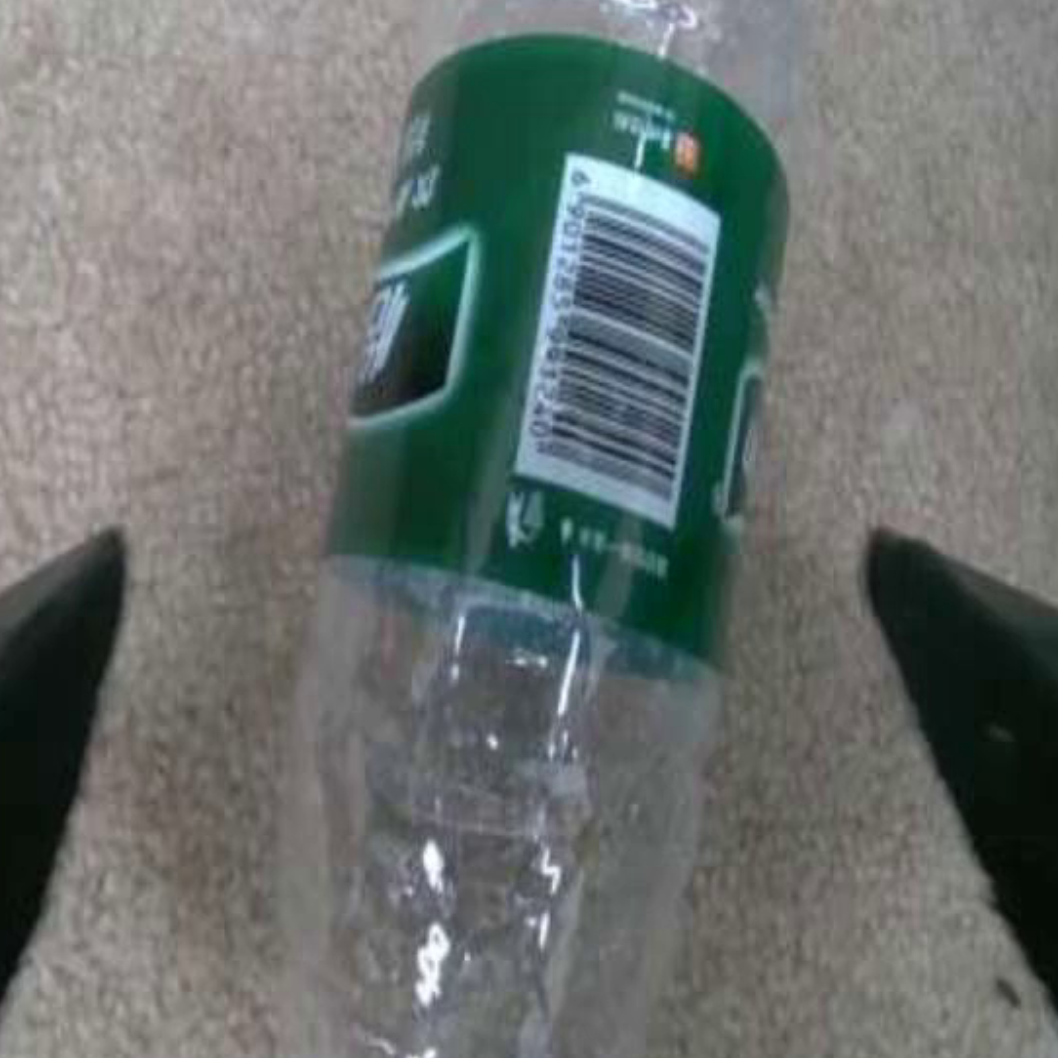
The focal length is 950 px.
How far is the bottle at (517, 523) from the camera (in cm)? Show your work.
Real size: about 5.2 cm
Edge pixels: (335, 498), (734, 554)
Size in pixels = sqrt((734 - 335)^2 + (554 - 498)^2) = 403 px
Distance from the camera = focal length * real size / size in pixels = 950 * 5.2 / 403 = 12.3 cm
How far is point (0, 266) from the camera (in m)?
0.169
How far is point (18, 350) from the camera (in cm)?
16.7
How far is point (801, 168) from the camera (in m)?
0.196
